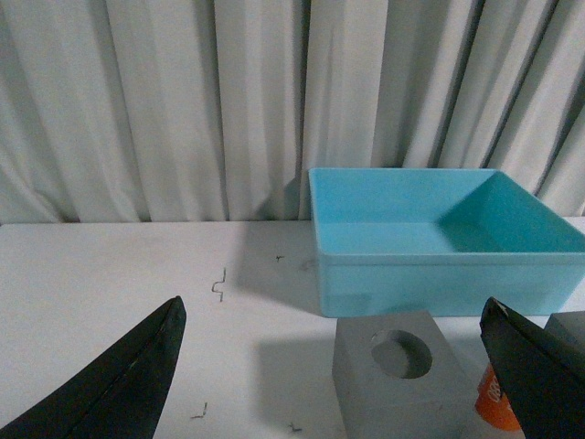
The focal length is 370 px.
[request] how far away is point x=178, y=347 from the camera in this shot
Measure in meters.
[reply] Approximately 0.097 m.
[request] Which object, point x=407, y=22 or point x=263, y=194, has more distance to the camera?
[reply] Point x=263, y=194.
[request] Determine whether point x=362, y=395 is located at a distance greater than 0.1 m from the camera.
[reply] Yes.
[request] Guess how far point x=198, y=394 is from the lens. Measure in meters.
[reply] Approximately 0.357 m.
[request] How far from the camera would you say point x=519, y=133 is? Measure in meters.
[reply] Approximately 0.563 m.
